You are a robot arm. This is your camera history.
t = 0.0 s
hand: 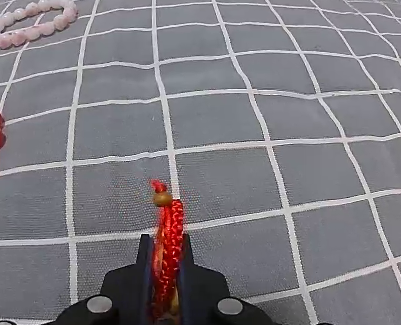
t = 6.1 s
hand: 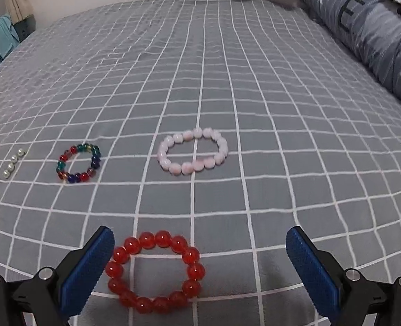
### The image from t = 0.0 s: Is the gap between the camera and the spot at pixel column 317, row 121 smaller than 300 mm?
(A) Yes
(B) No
(A)

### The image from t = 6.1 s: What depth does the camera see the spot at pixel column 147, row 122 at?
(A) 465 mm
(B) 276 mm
(B)

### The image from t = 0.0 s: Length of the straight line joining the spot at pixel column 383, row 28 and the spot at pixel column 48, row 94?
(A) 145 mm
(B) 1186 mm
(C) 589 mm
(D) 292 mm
(D)

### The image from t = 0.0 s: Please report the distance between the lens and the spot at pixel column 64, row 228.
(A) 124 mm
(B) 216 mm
(A)

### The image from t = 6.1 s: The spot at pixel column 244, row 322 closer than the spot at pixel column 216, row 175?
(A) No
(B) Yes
(B)

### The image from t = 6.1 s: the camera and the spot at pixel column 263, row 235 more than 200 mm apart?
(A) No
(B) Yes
(A)

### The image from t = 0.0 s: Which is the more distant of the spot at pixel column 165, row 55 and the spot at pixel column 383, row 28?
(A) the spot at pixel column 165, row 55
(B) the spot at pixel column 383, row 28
(B)

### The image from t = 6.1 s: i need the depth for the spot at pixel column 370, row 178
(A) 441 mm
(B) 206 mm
(B)

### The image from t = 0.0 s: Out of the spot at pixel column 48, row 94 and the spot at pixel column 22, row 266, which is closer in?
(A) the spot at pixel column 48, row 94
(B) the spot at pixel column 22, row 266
(B)

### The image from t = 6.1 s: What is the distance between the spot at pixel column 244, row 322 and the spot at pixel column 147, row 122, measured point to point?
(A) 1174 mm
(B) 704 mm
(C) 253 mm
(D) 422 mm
(C)

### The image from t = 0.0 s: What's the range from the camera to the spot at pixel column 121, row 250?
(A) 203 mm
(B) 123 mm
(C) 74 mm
(B)

